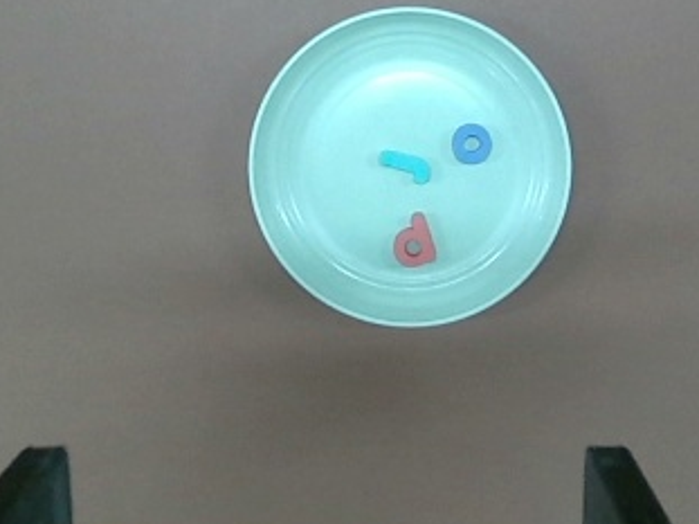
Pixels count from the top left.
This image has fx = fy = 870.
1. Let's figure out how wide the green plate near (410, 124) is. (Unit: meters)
0.196 meters.
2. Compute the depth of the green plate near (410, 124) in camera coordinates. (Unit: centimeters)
55.4 centimeters.
